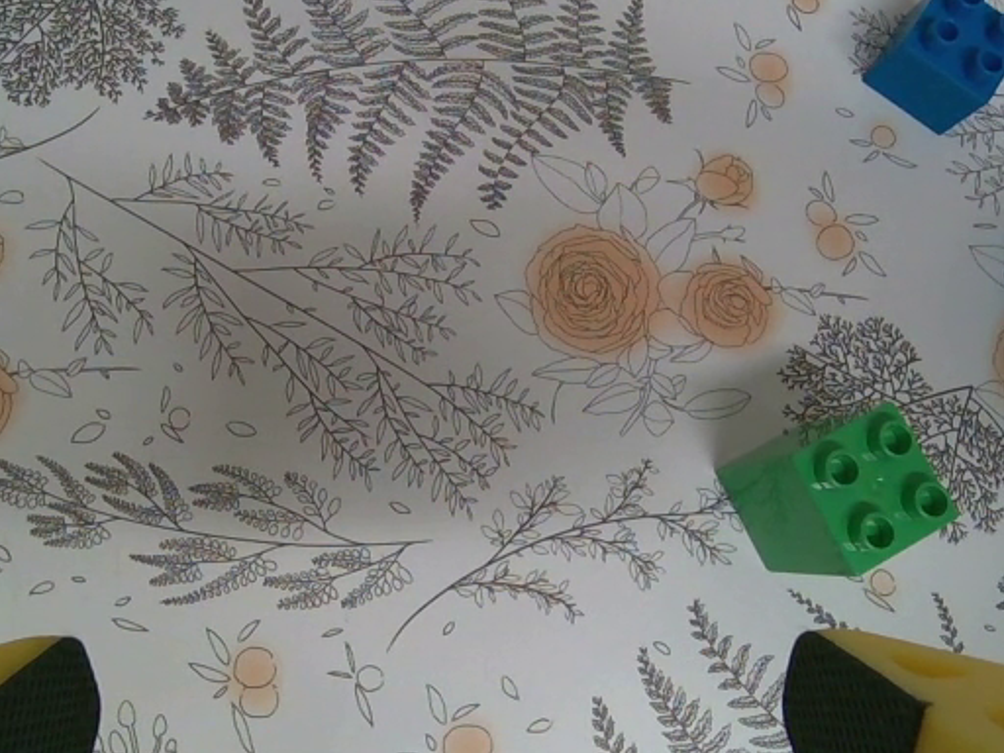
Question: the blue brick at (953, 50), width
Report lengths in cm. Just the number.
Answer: 3.4

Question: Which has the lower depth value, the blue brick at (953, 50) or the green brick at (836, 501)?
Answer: green brick

